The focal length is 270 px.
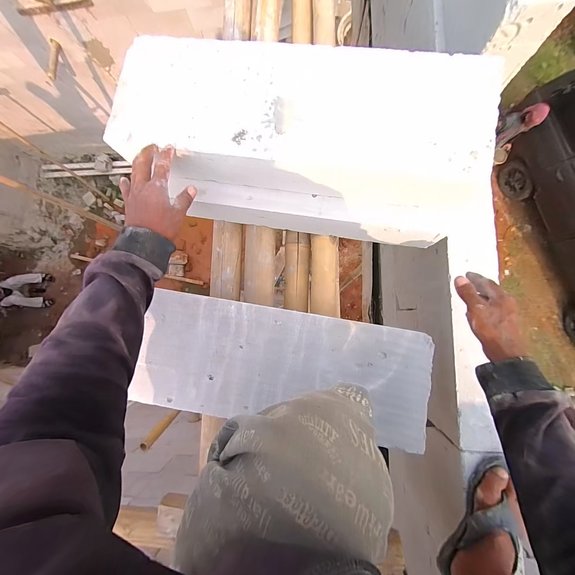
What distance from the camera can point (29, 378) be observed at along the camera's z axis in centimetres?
25.9

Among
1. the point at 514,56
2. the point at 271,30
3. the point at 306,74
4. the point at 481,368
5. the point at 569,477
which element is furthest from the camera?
the point at 271,30

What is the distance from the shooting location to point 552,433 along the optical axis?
0.29 meters

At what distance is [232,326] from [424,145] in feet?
1.35

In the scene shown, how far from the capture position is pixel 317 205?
49.0cm

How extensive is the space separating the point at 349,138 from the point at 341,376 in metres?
0.38

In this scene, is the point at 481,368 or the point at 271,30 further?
the point at 271,30

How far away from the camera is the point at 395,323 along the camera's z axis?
98.8 cm

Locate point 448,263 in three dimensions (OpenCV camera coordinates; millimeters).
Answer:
(351, -53, 583)

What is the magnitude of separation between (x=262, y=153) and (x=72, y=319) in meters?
0.33

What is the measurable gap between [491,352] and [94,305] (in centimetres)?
51.3

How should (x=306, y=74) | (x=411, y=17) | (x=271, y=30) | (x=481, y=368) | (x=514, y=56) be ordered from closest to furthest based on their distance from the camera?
(x=481, y=368) → (x=306, y=74) → (x=514, y=56) → (x=271, y=30) → (x=411, y=17)

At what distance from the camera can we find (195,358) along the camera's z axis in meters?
0.47

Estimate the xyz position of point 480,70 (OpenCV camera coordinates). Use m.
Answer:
(0.267, -0.300, 0.366)

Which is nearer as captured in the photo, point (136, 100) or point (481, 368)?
point (481, 368)

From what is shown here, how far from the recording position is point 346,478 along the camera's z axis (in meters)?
0.17

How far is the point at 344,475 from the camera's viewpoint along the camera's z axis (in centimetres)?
16.7

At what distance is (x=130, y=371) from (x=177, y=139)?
35.2 cm

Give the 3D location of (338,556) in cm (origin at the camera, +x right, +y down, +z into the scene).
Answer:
(2.9, 15.4, 15.4)

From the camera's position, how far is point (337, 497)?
161mm

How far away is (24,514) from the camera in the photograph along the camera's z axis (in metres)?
0.17

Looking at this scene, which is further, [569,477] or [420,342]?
[420,342]

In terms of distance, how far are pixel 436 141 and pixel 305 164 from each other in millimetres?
189
